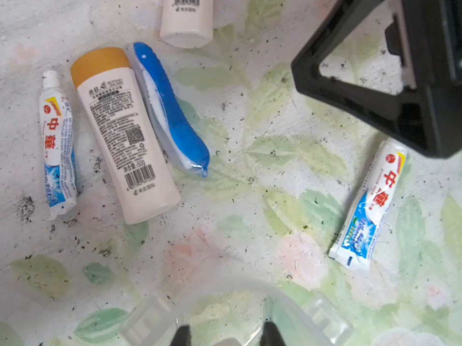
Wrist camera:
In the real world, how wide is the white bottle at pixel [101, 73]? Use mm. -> 35 millimeters
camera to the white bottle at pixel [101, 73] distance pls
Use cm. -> 23.2 centimeters
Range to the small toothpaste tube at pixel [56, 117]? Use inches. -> 9.3 inches
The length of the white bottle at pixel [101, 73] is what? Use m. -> 0.120 meters
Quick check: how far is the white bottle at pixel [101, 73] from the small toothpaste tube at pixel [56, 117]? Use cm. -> 4.6 centimeters
